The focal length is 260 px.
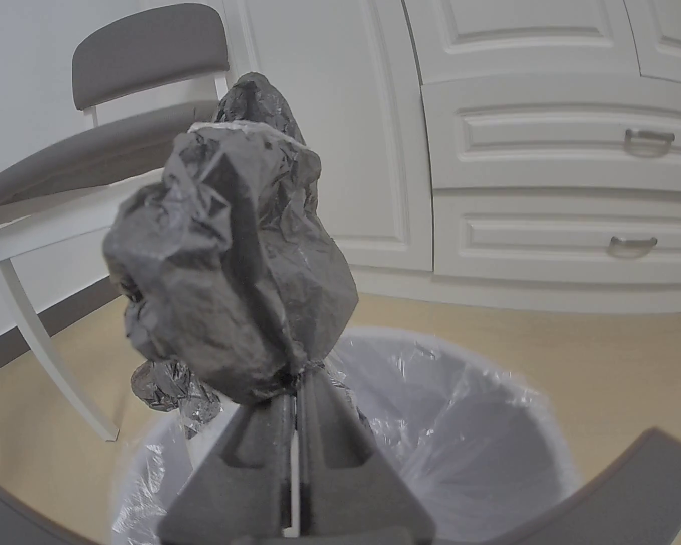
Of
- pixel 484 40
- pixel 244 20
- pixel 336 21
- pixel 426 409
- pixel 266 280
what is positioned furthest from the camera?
pixel 244 20

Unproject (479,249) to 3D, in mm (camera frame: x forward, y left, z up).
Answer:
(489, -271, 37)

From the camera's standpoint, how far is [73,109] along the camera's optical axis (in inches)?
18.93

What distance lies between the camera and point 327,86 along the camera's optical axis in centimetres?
43.4

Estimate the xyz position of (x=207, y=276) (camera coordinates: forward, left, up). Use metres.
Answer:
(0.056, 0.031, -0.001)

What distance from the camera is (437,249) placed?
0.524 metres

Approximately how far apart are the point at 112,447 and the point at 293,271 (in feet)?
1.723

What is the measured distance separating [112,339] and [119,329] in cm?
4.6

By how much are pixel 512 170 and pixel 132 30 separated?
0.829 meters

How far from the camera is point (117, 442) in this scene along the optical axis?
30.8 centimetres

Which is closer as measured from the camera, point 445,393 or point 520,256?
point 445,393

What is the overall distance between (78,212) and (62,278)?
0.784 ft

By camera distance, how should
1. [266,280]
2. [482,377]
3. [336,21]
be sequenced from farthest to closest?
[336,21] > [482,377] > [266,280]

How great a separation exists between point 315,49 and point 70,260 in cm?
98.9

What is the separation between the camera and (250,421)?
66 millimetres

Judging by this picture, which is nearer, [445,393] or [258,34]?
[445,393]

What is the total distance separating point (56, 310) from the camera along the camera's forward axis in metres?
0.554

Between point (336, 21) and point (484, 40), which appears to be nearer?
point (484, 40)

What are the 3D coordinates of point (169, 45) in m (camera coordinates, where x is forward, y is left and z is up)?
(0.351, 0.352, 0.485)

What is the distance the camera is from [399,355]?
0.186m

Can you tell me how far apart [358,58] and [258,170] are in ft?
1.595

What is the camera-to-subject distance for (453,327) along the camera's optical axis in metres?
0.523

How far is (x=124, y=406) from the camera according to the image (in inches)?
14.78
